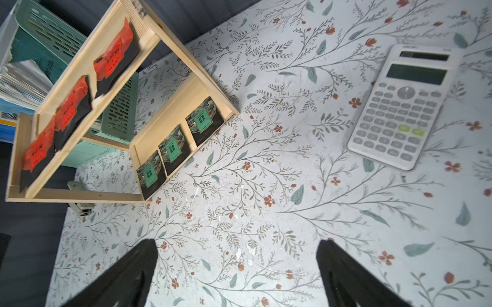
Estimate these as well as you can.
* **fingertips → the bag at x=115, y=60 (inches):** 10.0
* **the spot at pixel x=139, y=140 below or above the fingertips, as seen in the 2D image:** above
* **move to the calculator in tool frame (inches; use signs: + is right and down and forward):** 9.1, -1.1, 7.2
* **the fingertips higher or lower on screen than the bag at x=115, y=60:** lower
